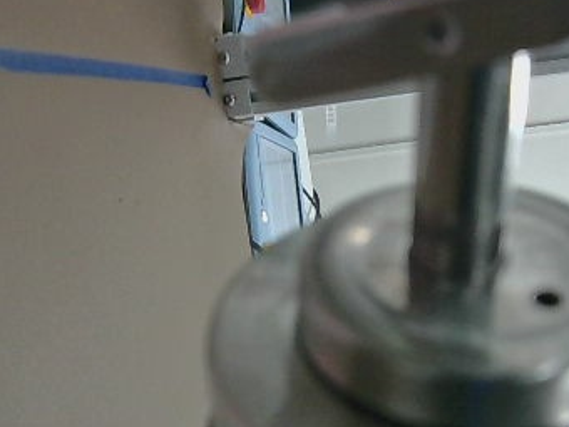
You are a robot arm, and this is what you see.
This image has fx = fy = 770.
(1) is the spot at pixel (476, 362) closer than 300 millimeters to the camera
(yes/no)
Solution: yes
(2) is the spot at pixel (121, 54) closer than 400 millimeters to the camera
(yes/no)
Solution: no
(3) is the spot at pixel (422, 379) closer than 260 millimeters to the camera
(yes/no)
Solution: yes
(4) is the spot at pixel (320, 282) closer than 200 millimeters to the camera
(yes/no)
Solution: yes
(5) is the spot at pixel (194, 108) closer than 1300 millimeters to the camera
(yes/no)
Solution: yes
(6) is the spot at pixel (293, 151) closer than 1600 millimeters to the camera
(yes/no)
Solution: yes
